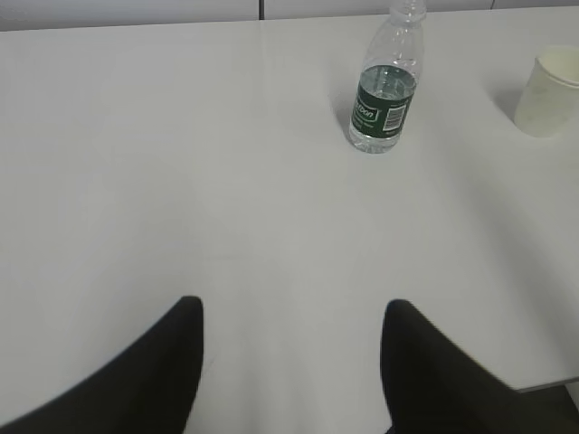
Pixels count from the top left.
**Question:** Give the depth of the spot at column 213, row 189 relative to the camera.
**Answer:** The depth is 18.2 inches.

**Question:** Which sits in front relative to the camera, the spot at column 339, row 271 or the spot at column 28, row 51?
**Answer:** The spot at column 339, row 271 is nearer.

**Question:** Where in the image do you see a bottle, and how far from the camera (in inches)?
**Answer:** column 388, row 86, 17.3 inches

